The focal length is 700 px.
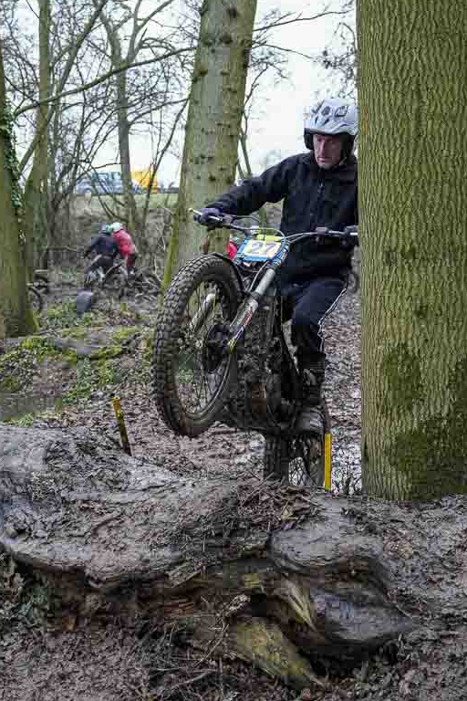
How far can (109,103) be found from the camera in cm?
1818

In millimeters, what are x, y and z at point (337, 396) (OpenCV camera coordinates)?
(1117, 493, 7484)

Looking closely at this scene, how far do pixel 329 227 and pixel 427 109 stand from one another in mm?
1495

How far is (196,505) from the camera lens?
116 inches

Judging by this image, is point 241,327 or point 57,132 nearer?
point 241,327

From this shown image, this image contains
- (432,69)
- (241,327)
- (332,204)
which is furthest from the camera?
(332,204)

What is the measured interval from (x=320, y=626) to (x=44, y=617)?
133 cm

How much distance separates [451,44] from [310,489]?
195cm

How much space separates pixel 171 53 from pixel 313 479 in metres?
8.21

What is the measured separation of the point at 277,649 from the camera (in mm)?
2602

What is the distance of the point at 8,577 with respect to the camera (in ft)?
10.5

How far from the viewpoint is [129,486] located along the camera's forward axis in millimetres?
3341

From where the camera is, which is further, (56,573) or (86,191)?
(86,191)

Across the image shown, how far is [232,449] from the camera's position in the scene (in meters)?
5.95

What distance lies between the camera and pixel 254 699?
2.54 meters

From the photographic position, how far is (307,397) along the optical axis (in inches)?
170

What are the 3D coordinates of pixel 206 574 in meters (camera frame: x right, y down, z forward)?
(-0.11, 0.87, 2.73)

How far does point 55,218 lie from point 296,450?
1888 cm

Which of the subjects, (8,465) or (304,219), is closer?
(8,465)

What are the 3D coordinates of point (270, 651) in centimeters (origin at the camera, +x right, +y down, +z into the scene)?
(14, 113, 262)

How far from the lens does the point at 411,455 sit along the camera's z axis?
3107 mm

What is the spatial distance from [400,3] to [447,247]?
3.39 ft

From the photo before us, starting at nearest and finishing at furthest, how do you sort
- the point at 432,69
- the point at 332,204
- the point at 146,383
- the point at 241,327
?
the point at 432,69
the point at 241,327
the point at 332,204
the point at 146,383
